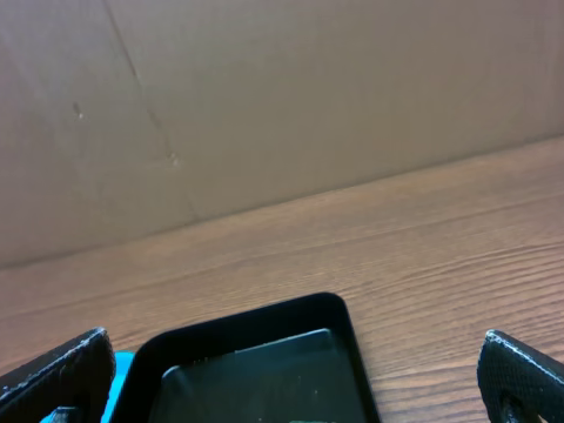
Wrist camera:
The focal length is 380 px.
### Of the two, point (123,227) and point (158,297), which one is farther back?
Point (123,227) is more distant.

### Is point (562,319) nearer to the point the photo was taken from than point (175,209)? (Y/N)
Y

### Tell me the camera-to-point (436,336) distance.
Close to 12.3 in.

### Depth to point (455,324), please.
About 12.5 in.

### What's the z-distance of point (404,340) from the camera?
Roughly 12.6 in.

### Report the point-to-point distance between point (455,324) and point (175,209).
Close to 18.5 in.

